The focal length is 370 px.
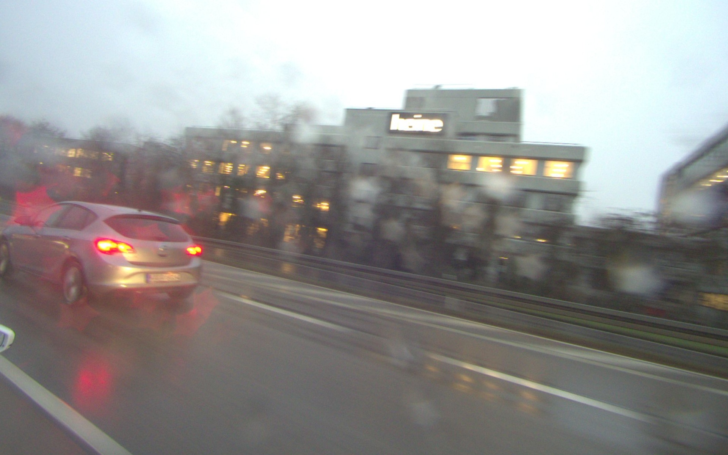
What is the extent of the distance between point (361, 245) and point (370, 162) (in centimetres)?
2150

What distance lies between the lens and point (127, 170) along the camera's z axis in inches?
1814

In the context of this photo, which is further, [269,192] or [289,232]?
[269,192]

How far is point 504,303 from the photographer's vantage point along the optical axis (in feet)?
29.1

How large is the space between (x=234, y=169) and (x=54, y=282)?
33.6 metres

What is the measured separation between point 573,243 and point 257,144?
123 feet

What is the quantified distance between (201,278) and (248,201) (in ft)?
117

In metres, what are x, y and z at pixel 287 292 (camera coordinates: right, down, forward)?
(-1.90, 1.28, 9.05)

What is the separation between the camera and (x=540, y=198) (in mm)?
41341

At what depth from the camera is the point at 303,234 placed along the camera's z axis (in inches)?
1395

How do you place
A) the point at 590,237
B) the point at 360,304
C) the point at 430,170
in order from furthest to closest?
1. the point at 430,170
2. the point at 590,237
3. the point at 360,304

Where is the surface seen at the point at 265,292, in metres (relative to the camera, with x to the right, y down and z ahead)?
(-2.31, 1.20, 8.61)

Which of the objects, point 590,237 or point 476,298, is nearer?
point 476,298

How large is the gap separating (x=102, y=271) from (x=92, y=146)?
160 ft

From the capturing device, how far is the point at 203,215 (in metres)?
39.8

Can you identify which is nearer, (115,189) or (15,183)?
(115,189)

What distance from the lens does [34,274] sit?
5993 mm

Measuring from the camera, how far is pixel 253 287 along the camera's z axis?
8.95 metres

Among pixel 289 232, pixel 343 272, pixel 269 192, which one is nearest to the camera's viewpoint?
pixel 343 272

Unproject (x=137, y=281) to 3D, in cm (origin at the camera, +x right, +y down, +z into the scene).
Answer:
(-289, 53, 473)

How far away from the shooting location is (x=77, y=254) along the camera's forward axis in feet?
17.4

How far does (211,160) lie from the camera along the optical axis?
115 feet

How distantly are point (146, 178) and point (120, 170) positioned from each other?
6897 millimetres
